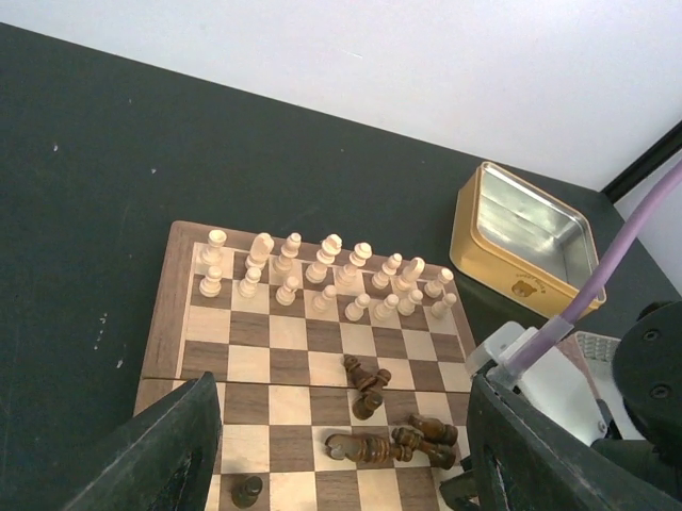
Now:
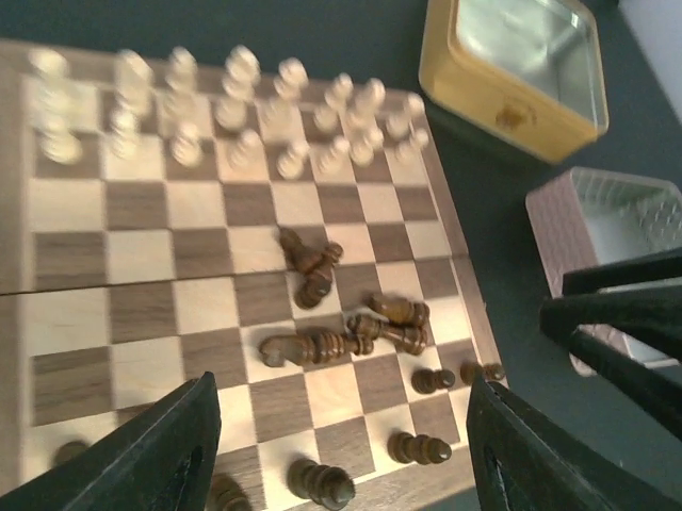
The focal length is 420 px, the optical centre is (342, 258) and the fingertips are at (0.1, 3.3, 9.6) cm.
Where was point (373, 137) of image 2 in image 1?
[415, 296]
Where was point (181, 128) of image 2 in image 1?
[288, 280]
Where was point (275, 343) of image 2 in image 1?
[338, 438]
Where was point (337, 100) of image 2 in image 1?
[390, 269]
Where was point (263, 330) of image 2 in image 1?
[329, 430]
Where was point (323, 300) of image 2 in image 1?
[374, 413]
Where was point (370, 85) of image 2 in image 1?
[414, 261]
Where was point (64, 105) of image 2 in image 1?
[216, 262]
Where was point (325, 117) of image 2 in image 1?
[381, 280]
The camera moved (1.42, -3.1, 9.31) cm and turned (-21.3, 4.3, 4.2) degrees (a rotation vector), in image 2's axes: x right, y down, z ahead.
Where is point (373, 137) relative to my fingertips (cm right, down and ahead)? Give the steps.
Match in image 1: (415, 296)
Lens distortion: small
With the camera's turn undone = (415, 296) rotated by (21.3, -4.3, -4.2) degrees = (381, 132)
Parallax in x = 381 - 373 = 8 px, too small to triangulate
Estimated depth ~ 27.5 cm
Right of the camera = (x - centre x) * depth / focal length = (373 - 342) * 27.5 / 420 = 2.0 cm
Down from the camera = (y - centre y) * depth / focal length = (137 - 258) * 27.5 / 420 = -7.9 cm
Offset = (right, down, depth) - fingertips = (2.0, -7.9, 27.5) - (0.1, 3.3, 9.6) = (1.9, -11.2, 17.9) cm
Between the fingers? no
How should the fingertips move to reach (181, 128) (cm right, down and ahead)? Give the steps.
Match in image 1: (288, 280)
Lens distortion: small
With the camera's turn undone = (288, 280) rotated by (21.3, -4.3, -4.2) degrees = (248, 124)
Parallax in x = 248 - 181 = 67 px
Pixels from centre = 248 - 342 = -94 px
Depth = (focal length * move right - pixels from centre * move ahead) / parallax = (420 * 1.42 - (-94) * 9.31) / 67 = (596.4 - (-875.14)) / 67 = 1471.54 / 67 = 22.0 cm
Right of the camera ~ -8.5 cm
Down from the camera ~ -6.9 cm
Offset = (right, down, depth) - fingertips = (-8.5, -6.9, 22.0) - (0.1, 3.3, 9.6) = (-8.6, -10.2, 12.4) cm
Between the fingers? no
